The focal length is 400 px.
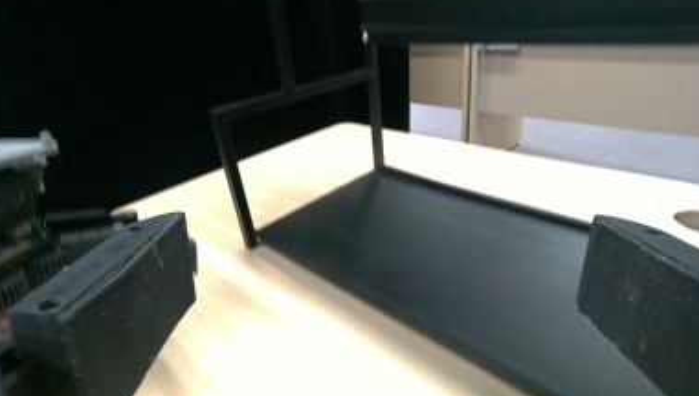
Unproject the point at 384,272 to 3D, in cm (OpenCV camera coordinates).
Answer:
(3.0, 6.4, 34.2)

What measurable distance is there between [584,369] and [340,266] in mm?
193

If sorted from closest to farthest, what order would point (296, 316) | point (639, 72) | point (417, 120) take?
point (296, 316) → point (639, 72) → point (417, 120)

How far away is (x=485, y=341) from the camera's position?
270mm

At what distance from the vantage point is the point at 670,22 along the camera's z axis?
25.4 centimetres

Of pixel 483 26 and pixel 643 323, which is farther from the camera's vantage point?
pixel 483 26

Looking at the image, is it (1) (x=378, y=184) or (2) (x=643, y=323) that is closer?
(2) (x=643, y=323)

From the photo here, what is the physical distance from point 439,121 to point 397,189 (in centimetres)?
173.1

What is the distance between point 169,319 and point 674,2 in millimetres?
325

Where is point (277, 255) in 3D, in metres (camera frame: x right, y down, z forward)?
(-0.072, 0.058, 0.400)

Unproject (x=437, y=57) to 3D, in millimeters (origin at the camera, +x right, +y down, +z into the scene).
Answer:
(392, -626, 1780)

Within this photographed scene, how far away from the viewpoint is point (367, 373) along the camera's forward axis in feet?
0.877

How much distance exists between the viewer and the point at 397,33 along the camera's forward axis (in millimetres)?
375

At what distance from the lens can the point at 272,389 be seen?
26.2 centimetres

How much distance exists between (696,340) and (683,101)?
1.688 metres

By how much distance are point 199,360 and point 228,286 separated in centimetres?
8.3

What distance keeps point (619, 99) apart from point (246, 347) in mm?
1635

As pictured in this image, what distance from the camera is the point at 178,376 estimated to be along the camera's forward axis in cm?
27.7

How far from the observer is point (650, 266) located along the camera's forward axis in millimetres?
73

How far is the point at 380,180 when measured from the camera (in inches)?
19.82

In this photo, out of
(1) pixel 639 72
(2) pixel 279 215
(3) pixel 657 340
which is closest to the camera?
(3) pixel 657 340

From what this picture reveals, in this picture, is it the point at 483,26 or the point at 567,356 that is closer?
the point at 567,356

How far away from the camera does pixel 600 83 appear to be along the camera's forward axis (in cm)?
146.9
